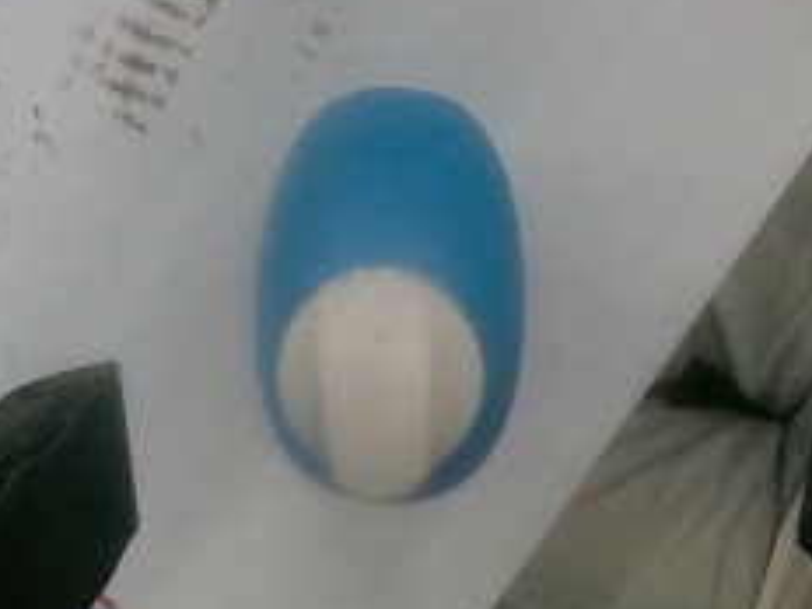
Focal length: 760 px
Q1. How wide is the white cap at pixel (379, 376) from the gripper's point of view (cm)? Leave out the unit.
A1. 3.2

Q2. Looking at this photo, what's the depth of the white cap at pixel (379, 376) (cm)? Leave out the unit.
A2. 11.2

